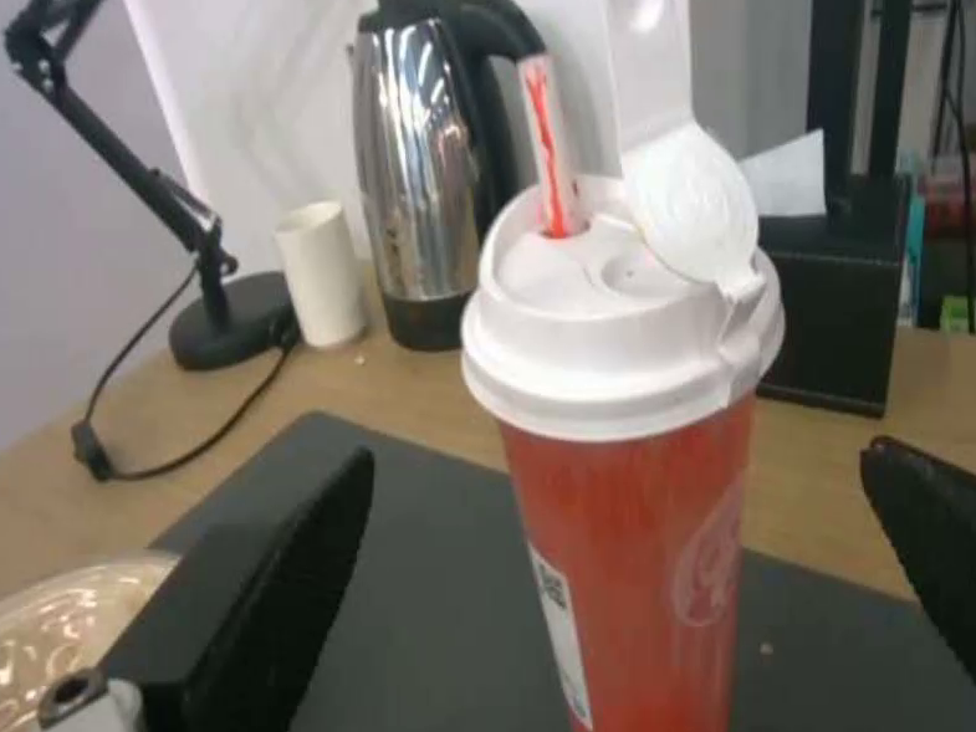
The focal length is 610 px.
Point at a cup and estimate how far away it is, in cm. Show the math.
Location: (323, 271)
Edge pixels: (287, 285), (359, 264)
Apparent span = √((359 − 287)² + (285 − 264)²) = 75 px
Physical span ≈ 6.9 cm
Distance = focal length × physical span / apparent span = 610 × 6.9 / 75 = 56.1 cm
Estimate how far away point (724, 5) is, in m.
0.532
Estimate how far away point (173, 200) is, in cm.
62.9
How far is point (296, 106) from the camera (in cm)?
78.3
